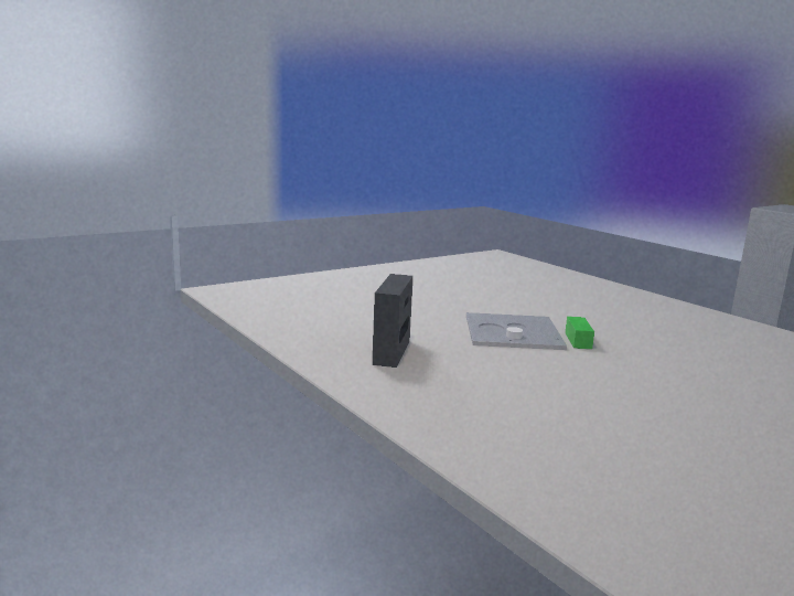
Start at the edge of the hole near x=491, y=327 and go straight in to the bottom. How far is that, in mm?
Approx. 4 millimeters
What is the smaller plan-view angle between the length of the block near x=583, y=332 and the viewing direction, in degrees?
Approx. 2°
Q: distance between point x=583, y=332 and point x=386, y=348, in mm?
Approx. 355 millimeters
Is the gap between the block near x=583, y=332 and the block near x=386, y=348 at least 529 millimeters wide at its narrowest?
Nope
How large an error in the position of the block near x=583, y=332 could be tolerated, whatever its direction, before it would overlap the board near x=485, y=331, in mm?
Approx. 14 millimeters
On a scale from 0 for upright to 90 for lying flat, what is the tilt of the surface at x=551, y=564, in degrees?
Approx. 0°
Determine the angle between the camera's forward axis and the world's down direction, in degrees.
Approx. 74°
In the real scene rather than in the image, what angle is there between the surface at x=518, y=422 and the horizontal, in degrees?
Approx. 0°
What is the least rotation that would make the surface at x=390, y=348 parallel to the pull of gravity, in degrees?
Approx. 0°
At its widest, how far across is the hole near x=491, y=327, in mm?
Approx. 47 millimeters
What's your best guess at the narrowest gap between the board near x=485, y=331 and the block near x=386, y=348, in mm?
Approx. 108 millimeters
